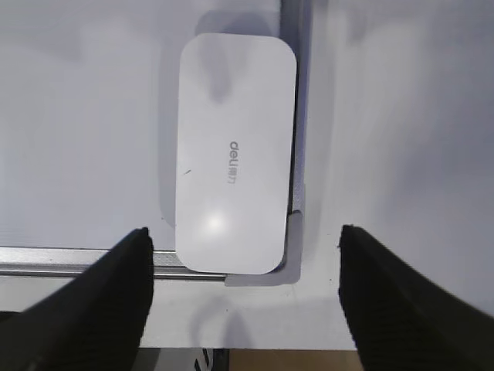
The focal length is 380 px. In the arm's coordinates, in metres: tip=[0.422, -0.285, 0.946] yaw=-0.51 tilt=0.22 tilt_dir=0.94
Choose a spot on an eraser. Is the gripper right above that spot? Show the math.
Eraser: pixel (235, 151)
Going straight down, the gripper lands at: (237, 187)
Gap right in the image: about -0.001 m
Gap up in the image: about 0.019 m
Image right, in the arm's axes = (cos(yaw), sin(yaw)) = (cos(-0.51), sin(-0.51)) = (0.873, -0.488)
Image up, in the arm's axes = (-sin(yaw), cos(yaw)) = (0.488, 0.873)
Move = gap right * image right + gap up * image up = -0.001 * (0.873, -0.488) + 0.019 * (0.488, 0.873) = (0.008, 0.017) m
Goal = tip + move = (0.422, -0.285) + (0.008, 0.017) = (0.430, -0.268) m
Length of the move = sqrt(0.008^2 + 0.017^2) = 0.019 m
Lined up (within 0.02 m)? 0.019 < 0.02, so yes
